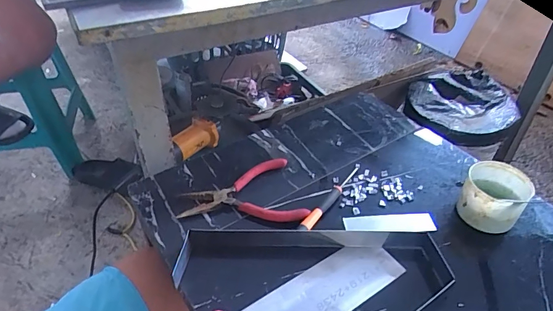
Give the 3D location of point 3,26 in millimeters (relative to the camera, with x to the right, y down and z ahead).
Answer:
(-585, -277, 850)

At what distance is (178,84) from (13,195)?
635mm

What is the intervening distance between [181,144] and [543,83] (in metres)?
1.028

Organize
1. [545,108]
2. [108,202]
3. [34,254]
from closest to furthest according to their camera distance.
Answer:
1. [34,254]
2. [108,202]
3. [545,108]

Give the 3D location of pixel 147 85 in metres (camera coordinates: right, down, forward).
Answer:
(-0.179, -0.097, 0.552)

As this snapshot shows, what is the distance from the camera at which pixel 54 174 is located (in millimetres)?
1332

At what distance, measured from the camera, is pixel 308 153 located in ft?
1.793

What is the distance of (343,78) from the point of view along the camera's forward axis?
1.931 meters

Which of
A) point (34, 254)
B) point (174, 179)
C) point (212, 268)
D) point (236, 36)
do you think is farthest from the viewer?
point (34, 254)

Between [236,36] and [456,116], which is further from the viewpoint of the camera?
[456,116]

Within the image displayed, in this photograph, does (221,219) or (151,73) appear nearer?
(221,219)

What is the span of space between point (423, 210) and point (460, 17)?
2123 millimetres

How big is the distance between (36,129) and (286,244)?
1.062m

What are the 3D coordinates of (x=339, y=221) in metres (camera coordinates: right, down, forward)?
(0.074, 0.076, 0.461)

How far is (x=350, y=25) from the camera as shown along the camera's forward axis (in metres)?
2.372

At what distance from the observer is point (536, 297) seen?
387 mm

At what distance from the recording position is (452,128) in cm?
112.3

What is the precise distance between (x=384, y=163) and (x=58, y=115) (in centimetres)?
111.5

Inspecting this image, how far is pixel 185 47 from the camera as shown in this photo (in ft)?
1.726

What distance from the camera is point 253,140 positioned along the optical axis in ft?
1.876

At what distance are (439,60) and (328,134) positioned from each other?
1.849 metres

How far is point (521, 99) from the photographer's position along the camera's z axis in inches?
47.21

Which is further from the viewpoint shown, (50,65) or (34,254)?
(50,65)
